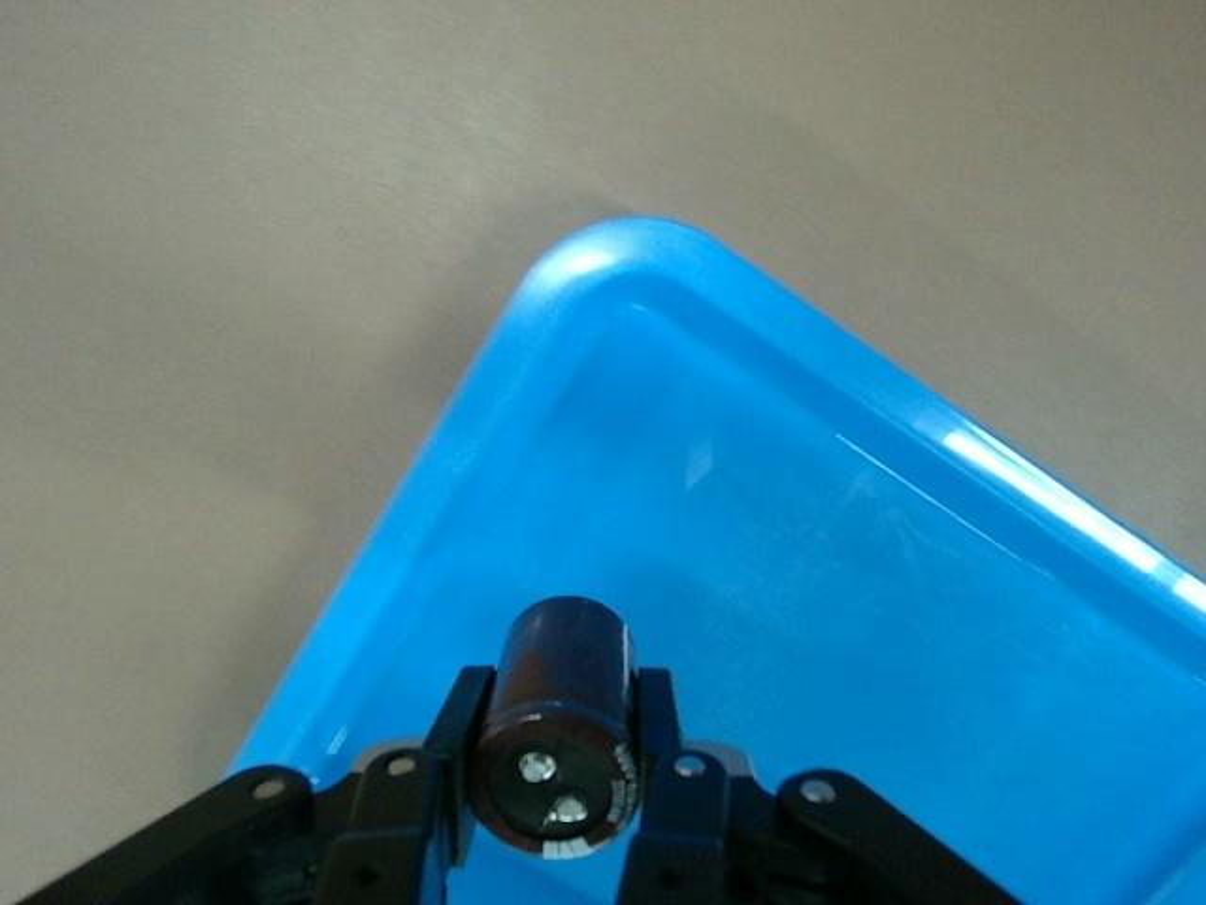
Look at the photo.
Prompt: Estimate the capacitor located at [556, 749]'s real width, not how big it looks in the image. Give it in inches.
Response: 1.0 inches

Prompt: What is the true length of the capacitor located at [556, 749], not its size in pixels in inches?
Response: 2.1 inches

